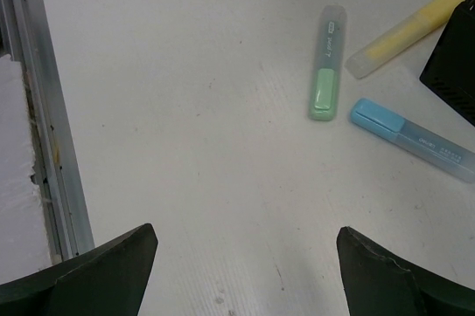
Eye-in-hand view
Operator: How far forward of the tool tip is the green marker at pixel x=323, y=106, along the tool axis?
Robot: 173 mm.
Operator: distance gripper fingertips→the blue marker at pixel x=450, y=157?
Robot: 214 mm.
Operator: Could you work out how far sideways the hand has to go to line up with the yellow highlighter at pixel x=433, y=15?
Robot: Right 162 mm.
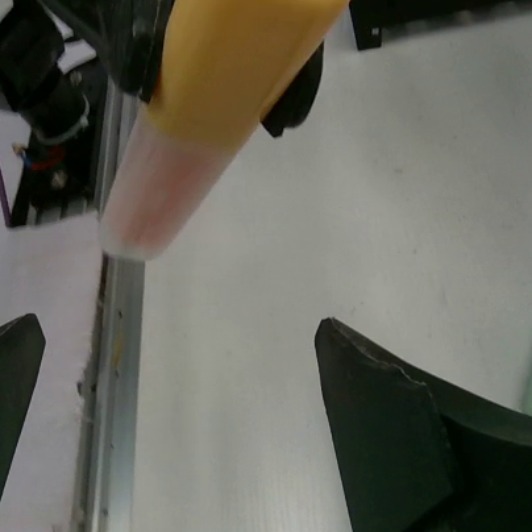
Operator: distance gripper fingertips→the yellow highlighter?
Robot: 95 mm.
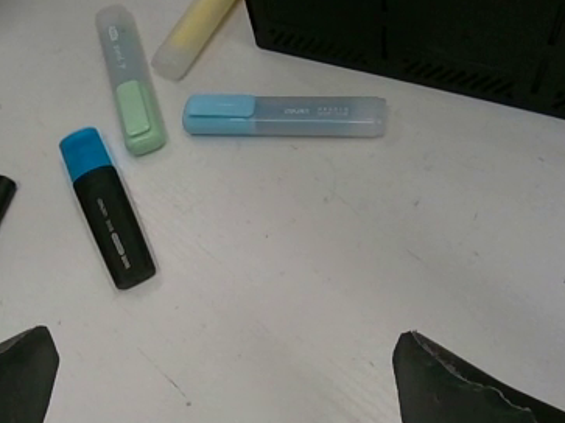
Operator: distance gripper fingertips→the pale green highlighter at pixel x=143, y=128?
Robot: 241 mm.
